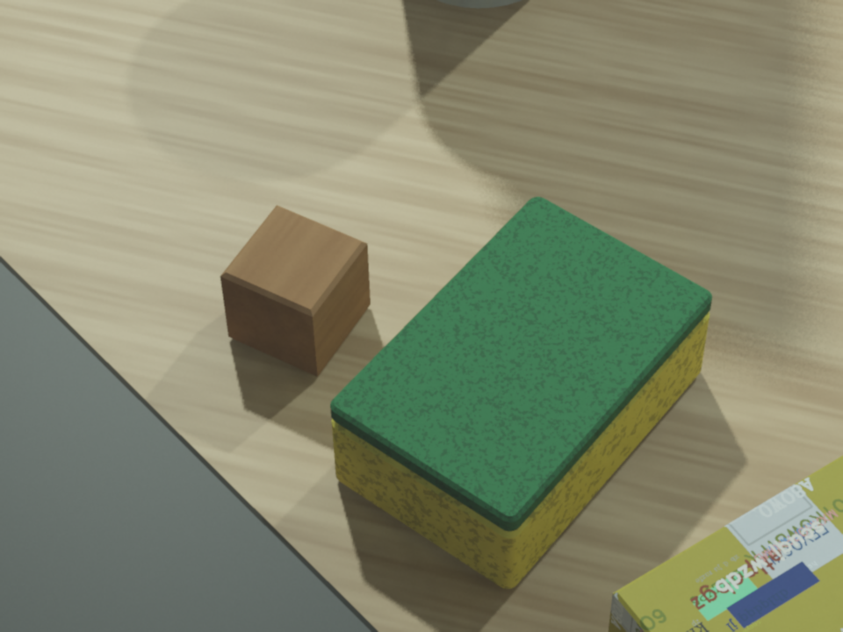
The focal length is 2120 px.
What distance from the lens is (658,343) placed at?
522mm

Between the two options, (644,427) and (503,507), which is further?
(644,427)

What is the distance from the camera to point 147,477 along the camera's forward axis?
52.5 centimetres

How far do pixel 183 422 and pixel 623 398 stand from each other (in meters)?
0.12

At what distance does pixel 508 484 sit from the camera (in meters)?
0.50

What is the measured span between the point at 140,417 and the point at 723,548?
15.2 centimetres

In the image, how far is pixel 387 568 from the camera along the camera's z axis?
52.1cm

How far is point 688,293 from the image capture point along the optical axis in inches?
20.92

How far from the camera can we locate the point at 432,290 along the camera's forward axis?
22.66 inches

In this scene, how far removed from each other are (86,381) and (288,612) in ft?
0.29

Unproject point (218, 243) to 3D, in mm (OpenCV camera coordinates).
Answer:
(-56, -20, 587)

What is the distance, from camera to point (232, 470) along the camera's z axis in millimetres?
540

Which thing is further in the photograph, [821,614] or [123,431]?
[123,431]

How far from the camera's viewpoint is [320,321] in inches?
21.35

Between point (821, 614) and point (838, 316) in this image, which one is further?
point (838, 316)

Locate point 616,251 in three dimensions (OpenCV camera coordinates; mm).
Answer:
(50, -16, 540)

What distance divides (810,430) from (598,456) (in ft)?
0.21
